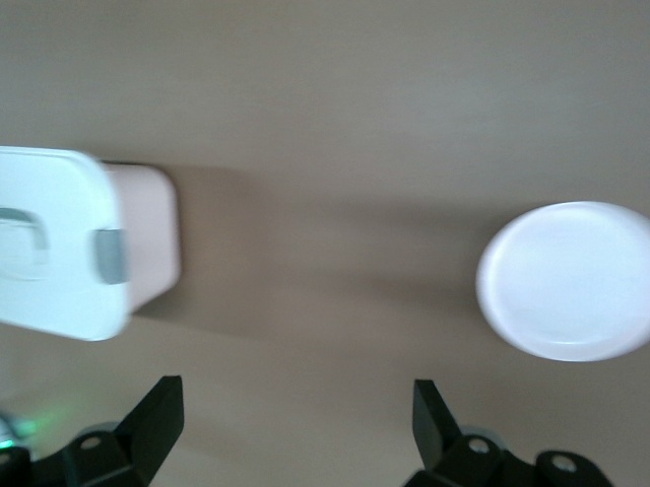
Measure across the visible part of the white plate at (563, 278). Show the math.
Physical span ≈ 18.4 cm
Edges: (563, 203), (563, 359)
Apparent span = 359 - 203 = 156 px
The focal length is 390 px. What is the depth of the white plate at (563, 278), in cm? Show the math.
Distance from the camera = focal length × physical span / apparent span = 390 × 18.4 / 156 = 46.0 cm
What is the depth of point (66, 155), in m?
0.451
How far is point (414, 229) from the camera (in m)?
0.490
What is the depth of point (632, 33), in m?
0.382
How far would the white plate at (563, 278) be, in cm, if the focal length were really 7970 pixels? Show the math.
Distance from the camera = focal length × physical span / apparent span = 7970 × 18.4 / 156 = 940.1 cm
